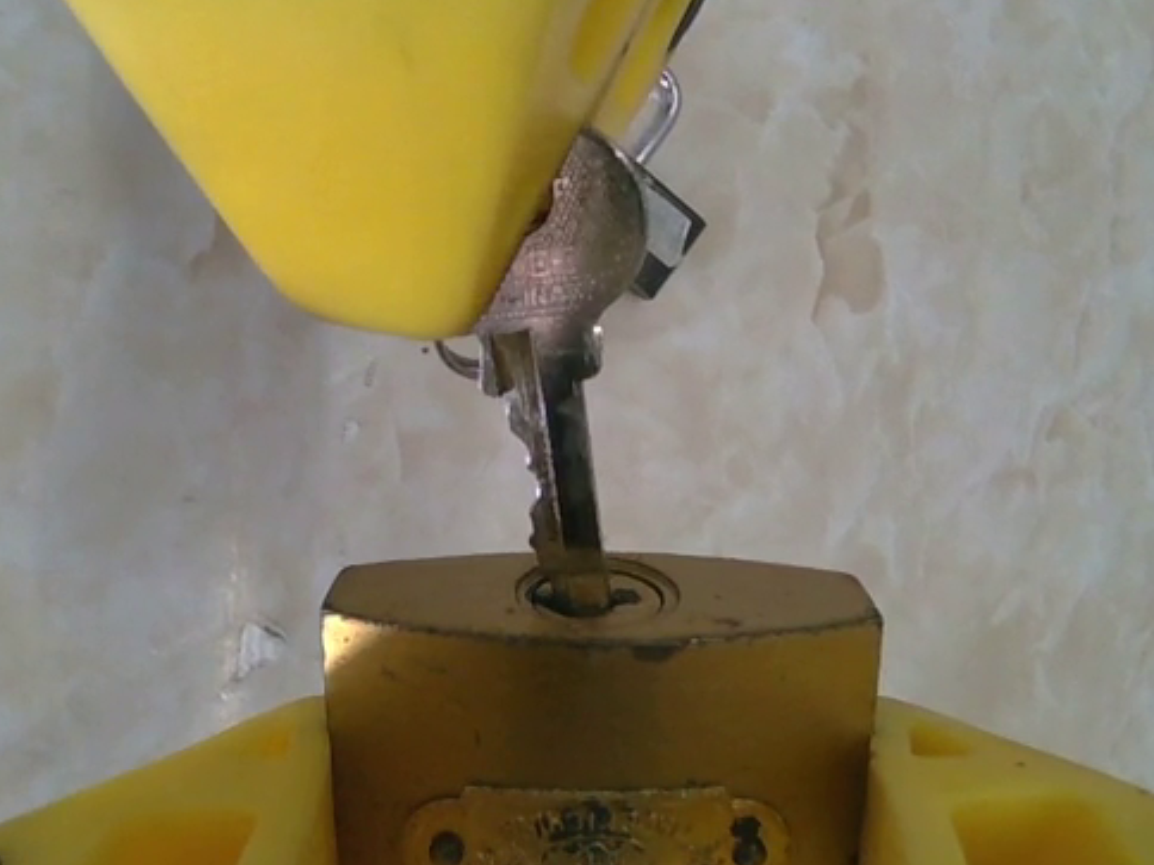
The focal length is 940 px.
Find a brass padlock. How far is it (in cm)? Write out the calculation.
Location: (623, 782)
Endpoints: (332, 757), (866, 757)
Size in pixels = 866 - 332 = 534 px
True size ≈ 4.5 cm
Depth = focal length * true size / size in pixels = 940 * 4.5 / 534 = 7.9 cm
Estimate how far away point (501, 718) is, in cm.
7.6
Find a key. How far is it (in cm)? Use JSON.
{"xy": [575, 263], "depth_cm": 7.4}
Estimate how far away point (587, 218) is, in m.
0.072
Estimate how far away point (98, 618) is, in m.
0.240
